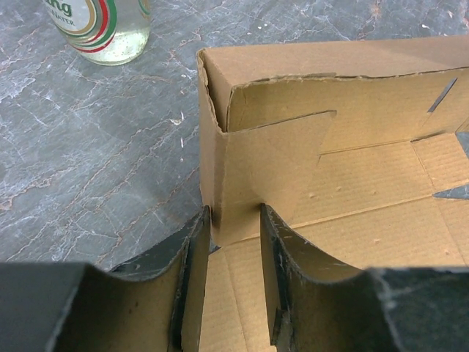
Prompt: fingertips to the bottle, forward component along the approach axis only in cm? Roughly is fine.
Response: The bottle is 11 cm ahead.

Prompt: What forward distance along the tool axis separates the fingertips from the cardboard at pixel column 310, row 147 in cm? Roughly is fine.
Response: That'd be 1 cm.

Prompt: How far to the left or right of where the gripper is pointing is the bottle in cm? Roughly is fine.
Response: About 8 cm left.

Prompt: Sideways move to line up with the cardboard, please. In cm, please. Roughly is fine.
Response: Something like 3 cm right.

